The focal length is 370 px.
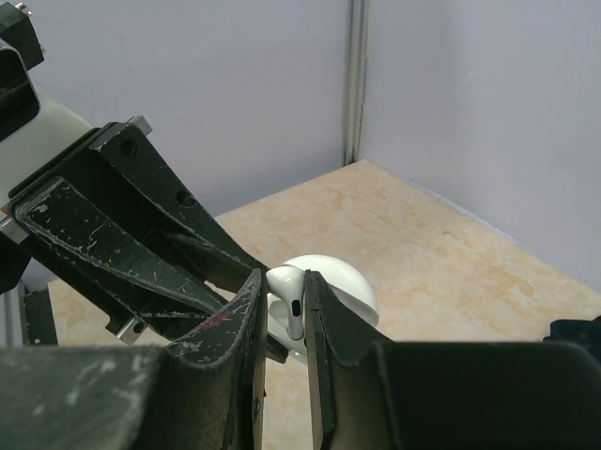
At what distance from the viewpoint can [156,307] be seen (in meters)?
0.182

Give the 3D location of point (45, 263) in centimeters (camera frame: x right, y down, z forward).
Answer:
(-11.3, 1.6, 16.1)

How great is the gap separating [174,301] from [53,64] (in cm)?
52.2

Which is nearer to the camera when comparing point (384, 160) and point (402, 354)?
point (402, 354)

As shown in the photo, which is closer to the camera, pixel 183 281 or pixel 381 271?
pixel 183 281

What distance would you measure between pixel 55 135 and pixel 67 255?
0.053m

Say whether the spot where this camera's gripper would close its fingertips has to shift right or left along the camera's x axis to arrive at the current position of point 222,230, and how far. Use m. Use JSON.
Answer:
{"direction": "left", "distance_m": 0.033}

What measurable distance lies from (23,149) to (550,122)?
2.056ft

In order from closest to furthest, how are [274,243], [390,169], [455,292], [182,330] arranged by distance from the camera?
[182,330], [455,292], [274,243], [390,169]

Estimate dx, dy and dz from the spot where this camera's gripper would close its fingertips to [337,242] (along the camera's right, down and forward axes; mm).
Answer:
(71, 6, 517)

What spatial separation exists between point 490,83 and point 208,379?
2.218ft

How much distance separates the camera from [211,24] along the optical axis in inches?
23.99

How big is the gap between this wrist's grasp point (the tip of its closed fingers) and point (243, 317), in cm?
5.6

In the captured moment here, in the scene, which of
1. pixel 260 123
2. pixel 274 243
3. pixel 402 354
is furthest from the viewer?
pixel 260 123

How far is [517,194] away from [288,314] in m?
0.611

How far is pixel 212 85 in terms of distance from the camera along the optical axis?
2.168 feet

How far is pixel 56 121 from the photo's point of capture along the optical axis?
0.523 ft

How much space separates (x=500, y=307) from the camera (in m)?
0.540

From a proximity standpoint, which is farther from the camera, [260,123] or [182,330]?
[260,123]

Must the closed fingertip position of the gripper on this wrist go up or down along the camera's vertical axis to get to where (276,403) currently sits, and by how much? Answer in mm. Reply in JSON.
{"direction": "down", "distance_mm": 190}

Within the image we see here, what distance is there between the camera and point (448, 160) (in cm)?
71.5

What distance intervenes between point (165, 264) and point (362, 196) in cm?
65.6

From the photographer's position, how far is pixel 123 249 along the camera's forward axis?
15.4 centimetres

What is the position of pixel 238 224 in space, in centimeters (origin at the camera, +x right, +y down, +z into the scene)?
(-12.2, -0.7, 72.0)

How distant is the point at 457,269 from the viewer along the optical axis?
0.604 meters

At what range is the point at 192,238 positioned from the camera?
0.564 ft

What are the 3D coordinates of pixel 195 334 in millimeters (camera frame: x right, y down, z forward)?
(-24, 24, 83)
